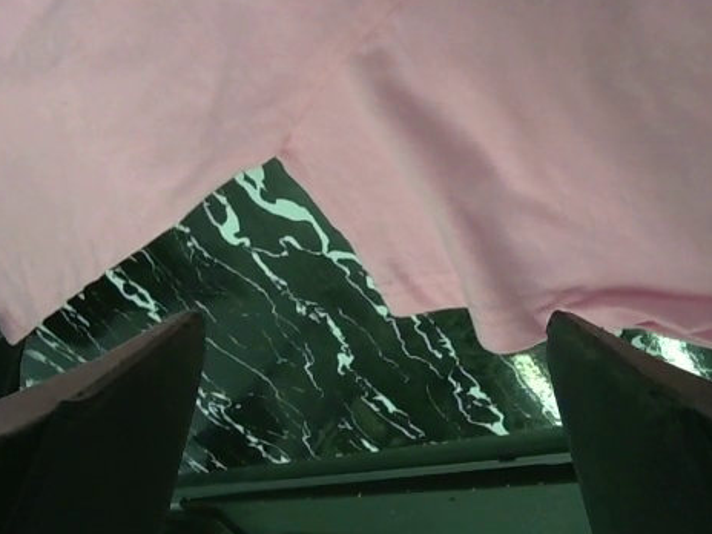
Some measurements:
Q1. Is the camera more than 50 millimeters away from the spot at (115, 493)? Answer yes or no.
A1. Yes.

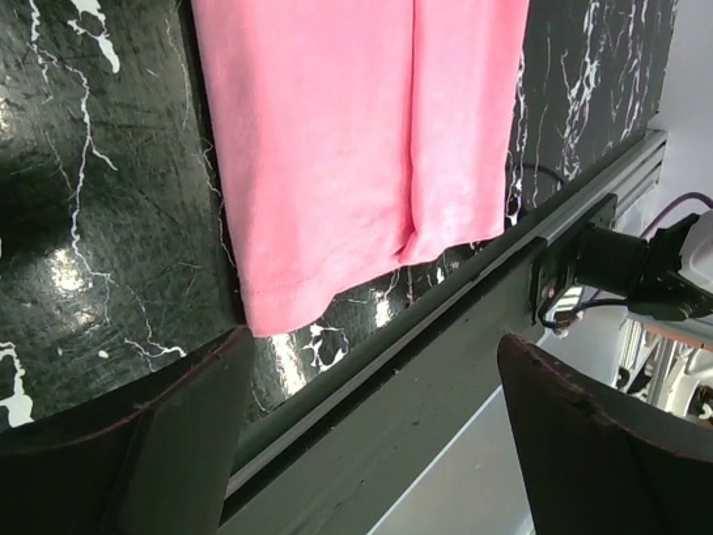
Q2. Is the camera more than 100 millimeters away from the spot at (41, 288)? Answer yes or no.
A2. Yes.

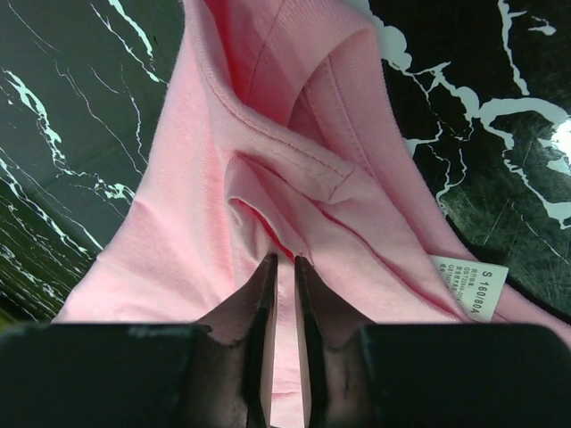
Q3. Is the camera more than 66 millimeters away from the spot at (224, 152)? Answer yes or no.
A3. Yes.

